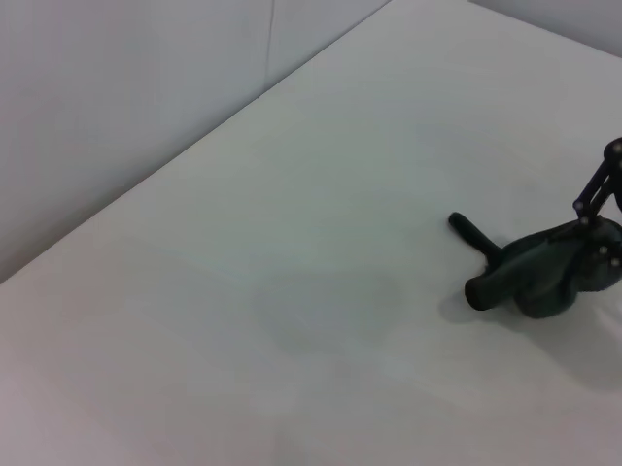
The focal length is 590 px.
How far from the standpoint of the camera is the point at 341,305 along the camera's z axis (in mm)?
406

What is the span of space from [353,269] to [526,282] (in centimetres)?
11.7

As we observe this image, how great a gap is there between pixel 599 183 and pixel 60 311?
0.350 metres

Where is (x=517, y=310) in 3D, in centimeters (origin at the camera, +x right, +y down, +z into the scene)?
(15.2, 5.3, 42.5)

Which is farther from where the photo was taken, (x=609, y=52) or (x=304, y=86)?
(x=609, y=52)

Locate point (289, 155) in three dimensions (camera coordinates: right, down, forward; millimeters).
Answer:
(-13, -69, 510)

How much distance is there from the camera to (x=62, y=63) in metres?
0.345

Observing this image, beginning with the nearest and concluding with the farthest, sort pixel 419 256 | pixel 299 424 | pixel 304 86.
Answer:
1. pixel 299 424
2. pixel 419 256
3. pixel 304 86

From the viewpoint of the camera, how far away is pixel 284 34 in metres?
0.552

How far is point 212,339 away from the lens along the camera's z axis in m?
0.373

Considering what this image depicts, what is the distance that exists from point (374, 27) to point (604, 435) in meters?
0.505

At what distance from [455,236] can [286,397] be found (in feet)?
0.655

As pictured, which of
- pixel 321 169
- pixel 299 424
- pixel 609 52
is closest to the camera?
pixel 299 424

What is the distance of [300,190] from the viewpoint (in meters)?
0.481

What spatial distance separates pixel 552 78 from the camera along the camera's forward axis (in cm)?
67.1

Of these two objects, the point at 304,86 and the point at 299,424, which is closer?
the point at 299,424

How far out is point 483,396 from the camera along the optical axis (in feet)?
1.221

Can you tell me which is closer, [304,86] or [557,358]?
[557,358]

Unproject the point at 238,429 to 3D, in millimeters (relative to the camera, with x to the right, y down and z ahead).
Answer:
(-37, 109, 335)

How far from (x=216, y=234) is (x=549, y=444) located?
0.846 feet

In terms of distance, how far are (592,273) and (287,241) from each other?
0.208 metres

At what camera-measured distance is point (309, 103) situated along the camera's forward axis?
569 millimetres

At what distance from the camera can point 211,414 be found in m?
0.339
